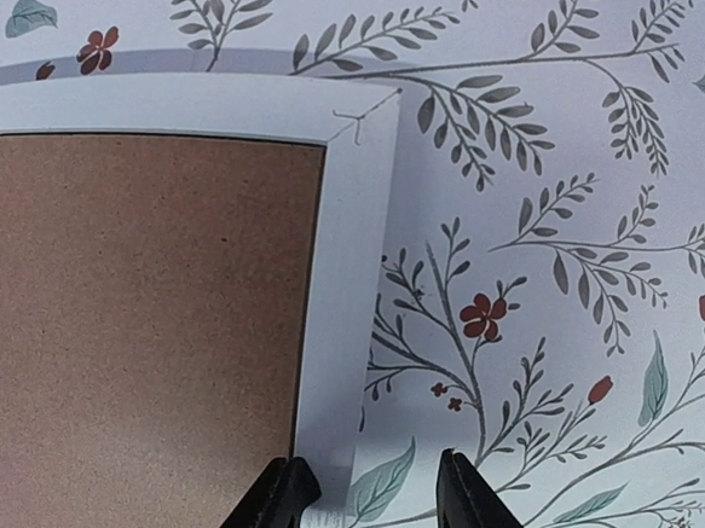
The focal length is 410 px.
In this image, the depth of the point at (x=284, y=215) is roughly four inches.
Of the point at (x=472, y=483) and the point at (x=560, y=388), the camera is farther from the point at (x=560, y=388).
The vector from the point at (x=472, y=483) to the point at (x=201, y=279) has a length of three inches.
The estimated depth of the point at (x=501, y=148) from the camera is four inches.
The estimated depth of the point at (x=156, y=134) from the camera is four inches.
